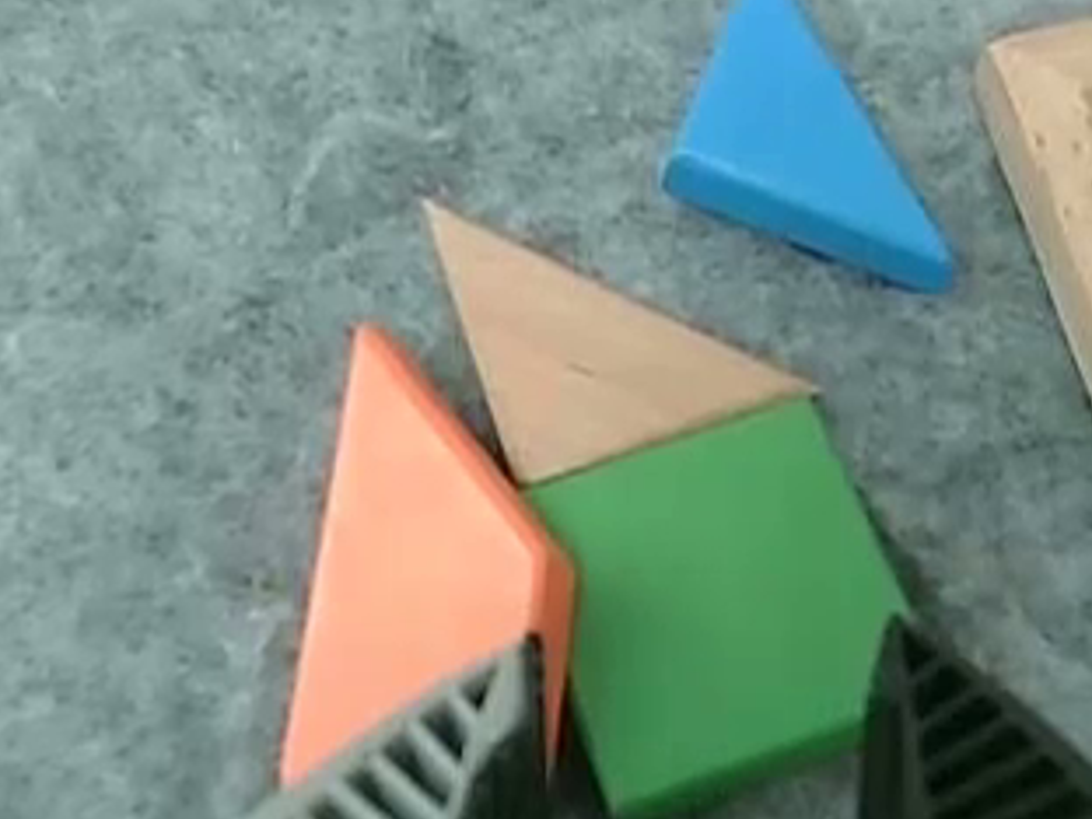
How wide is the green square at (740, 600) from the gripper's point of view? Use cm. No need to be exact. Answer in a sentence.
The real width of the green square at (740, 600) is roughly 3 centimetres.
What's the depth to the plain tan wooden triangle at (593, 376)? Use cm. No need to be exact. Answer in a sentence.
Relative to the camera, the plain tan wooden triangle at (593, 376) sits at a depth of 16 centimetres.
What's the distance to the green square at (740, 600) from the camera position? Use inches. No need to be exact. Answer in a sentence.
Relative to the camera, the green square at (740, 600) sits at a depth of 6 inches.
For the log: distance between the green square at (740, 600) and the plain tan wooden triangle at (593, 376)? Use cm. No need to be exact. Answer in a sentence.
The actual distance between the green square at (740, 600) and the plain tan wooden triangle at (593, 376) is close to 3 centimetres.
